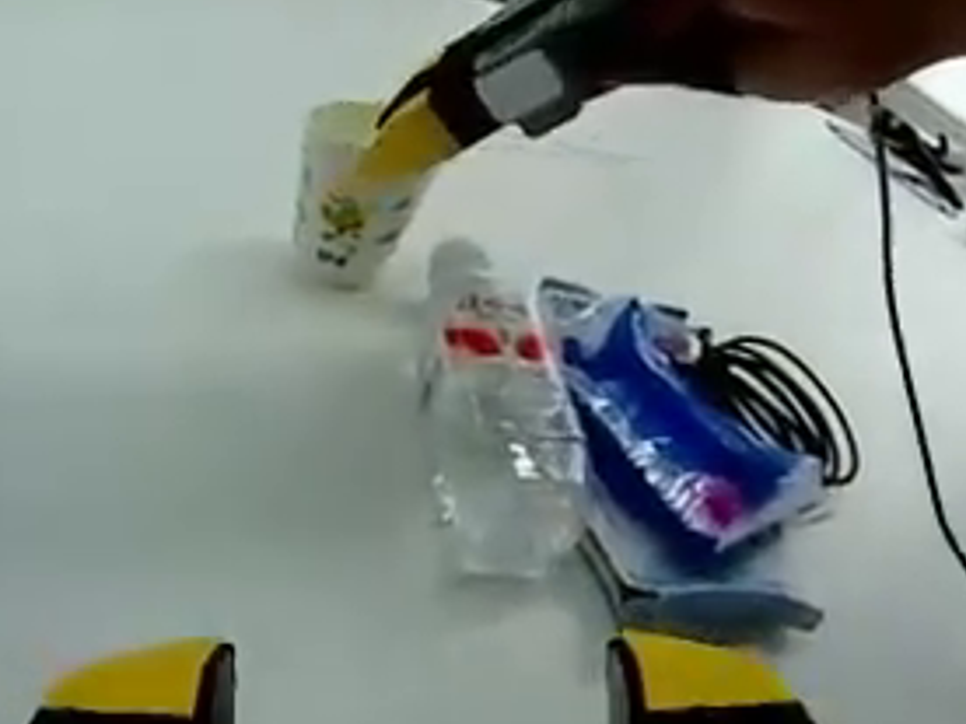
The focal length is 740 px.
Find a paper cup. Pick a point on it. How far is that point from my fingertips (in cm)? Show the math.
Where the fingertips would meet: at (405, 604), depth ≈ 12.4 cm
Paper cup: at (348, 225), depth ≈ 35.9 cm
Forward = object depth - fingertip depth = 35.9 - 12.4 = 23.5 cm
Right of the fingertips ≈ -3.3 cm
Down from the fingertips ≈ -9.7 cm
Total distance = √(forward² + right² + down²) = √(23.5² + (-3.3)² + (-9.7)²) = 25.6 cm
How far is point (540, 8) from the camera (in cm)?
29.7
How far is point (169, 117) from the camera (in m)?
0.484
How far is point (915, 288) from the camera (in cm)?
73.7
